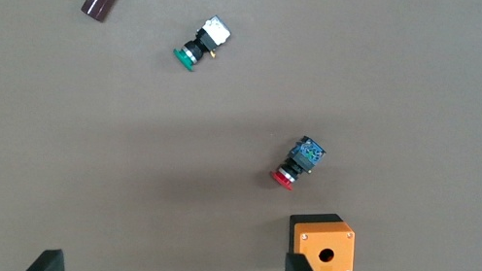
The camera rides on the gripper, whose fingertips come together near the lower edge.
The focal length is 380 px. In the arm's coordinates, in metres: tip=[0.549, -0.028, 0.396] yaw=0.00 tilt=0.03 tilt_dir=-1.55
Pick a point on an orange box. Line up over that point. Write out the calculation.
Orange box: at (324, 245)
Where the gripper would land: (192, 126)
Offset right in the picture ≈ 0.182 m
Offset up in the picture ≈ -0.164 m
Picture right, in the arm's axes = (cos(yaw), sin(yaw)) = (cos(0.00), sin(0.00)) = (1.000, 0.000)
Picture up, in the arm's axes = (-sin(yaw), cos(yaw)) = (0.000, 1.000)
Move = offset right × picture right + offset up × picture up = 0.182 × (1.000, 0.000) + (-0.164) × (0.000, 1.000) = (0.182, -0.164) m
Target = tip + move = (0.549, -0.028) + (0.182, -0.164) = (0.731, -0.192) m
Distance to move = √(0.182² + (-0.164)²) = 0.245 m
Lined up to begin with (within 0.02 m)? 0.245 ≥ 0.02, so no
